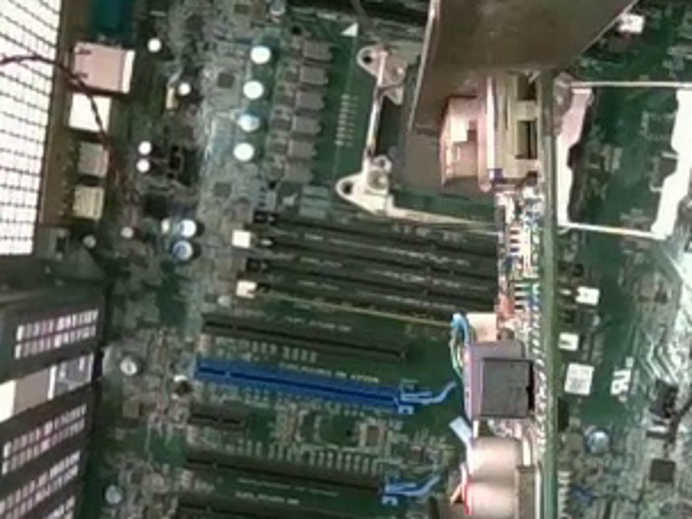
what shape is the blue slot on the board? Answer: long, thin and straight
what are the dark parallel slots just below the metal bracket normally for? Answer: They normally hold memory modules.
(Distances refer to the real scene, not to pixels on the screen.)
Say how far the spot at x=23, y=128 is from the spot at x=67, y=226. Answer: I'd say 5.6cm.
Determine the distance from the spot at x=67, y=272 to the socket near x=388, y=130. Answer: approx 14.8cm
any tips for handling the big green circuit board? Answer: Ground yourself first and hold it by the edges, keeping off the components.
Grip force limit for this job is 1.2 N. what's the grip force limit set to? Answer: 1.2 N
